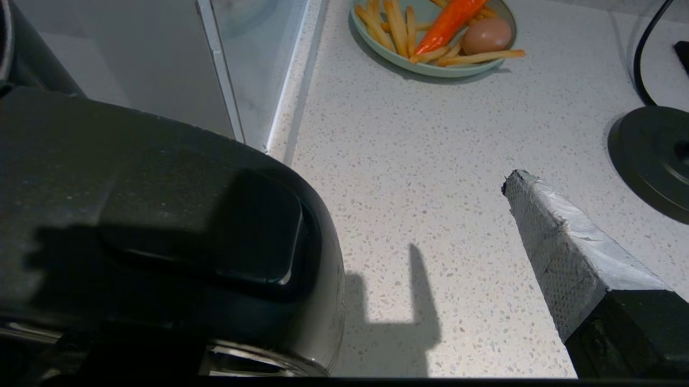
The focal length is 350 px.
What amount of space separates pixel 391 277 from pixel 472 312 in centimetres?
6.6

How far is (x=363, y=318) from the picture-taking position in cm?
25.7

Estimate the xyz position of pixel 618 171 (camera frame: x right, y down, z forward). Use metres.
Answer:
(0.274, -0.027, 0.348)

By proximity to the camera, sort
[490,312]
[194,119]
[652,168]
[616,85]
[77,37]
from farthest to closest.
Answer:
[616,85]
[652,168]
[490,312]
[194,119]
[77,37]

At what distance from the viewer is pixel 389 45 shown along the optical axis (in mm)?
383

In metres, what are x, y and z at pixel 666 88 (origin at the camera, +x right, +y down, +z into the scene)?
(0.381, -0.131, 0.412)

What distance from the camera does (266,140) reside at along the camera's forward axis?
0.871ft

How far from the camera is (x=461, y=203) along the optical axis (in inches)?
12.27

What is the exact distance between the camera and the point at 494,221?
0.306m

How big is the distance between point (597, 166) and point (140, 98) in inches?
15.69

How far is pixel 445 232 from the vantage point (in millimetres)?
296

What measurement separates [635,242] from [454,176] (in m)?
0.170

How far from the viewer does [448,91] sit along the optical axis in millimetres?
382

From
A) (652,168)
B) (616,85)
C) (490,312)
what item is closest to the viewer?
(490,312)

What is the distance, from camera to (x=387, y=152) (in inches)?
13.10

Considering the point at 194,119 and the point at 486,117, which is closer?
the point at 194,119

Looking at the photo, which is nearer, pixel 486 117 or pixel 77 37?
pixel 77 37

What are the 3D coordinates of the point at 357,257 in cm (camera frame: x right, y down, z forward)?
(1.0, 4.7, 27.9)

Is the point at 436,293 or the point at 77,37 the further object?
the point at 436,293

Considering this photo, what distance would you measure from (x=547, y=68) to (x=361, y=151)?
267mm

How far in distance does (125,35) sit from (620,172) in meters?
0.420

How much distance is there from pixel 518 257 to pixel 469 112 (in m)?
0.161

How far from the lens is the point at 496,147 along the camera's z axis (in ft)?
1.144
